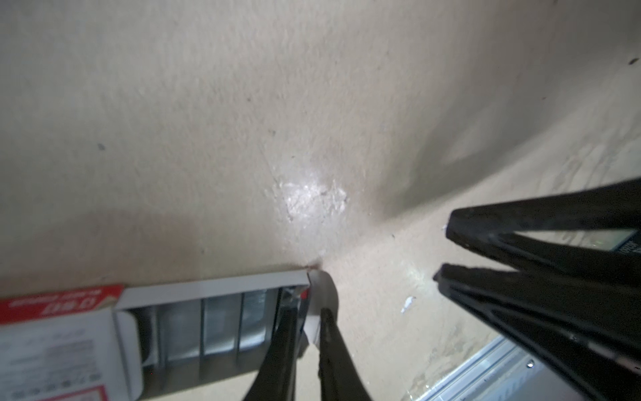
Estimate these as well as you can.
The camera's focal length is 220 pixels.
Drag the tray near [222, 286] horizontally toward the nearest side edge of the frame. Which of its sides is at the front, right or left?
left

After mirroring the image left-to-right, is the staples near [214, 322] on the left or right side?
right

